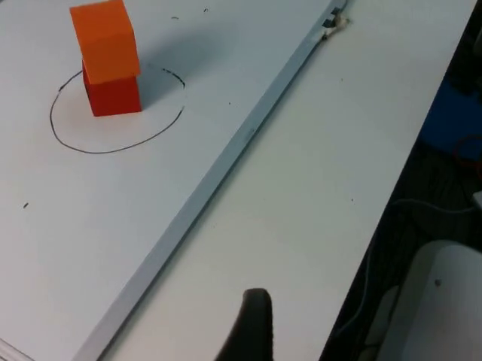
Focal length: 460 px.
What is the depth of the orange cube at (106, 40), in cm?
39.3
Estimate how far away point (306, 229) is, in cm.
43.8
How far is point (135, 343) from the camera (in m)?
0.37
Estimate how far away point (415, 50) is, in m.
0.58
